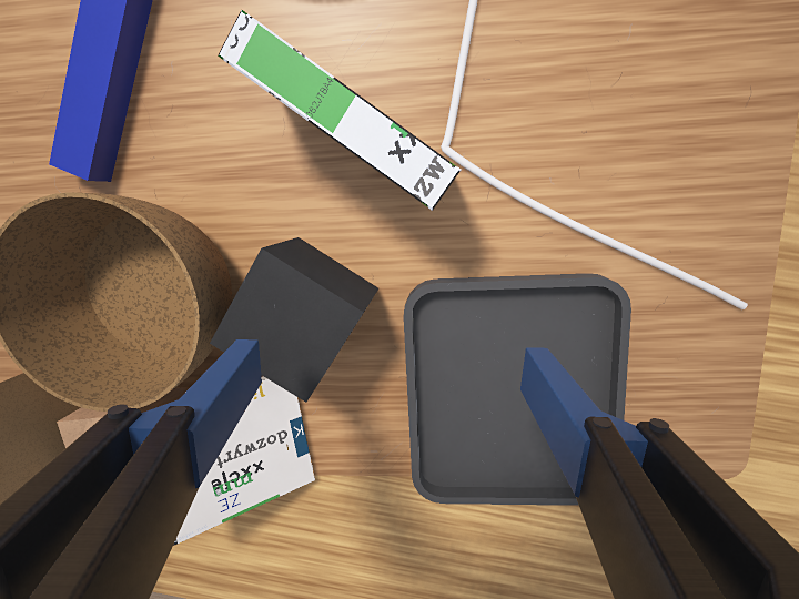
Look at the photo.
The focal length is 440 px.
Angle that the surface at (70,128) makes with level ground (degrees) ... 0
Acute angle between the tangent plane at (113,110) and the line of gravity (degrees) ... 0
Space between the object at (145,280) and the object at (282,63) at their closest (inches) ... 3
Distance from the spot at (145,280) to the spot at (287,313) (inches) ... 4
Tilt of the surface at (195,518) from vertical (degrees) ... 53
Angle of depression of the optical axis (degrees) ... 76
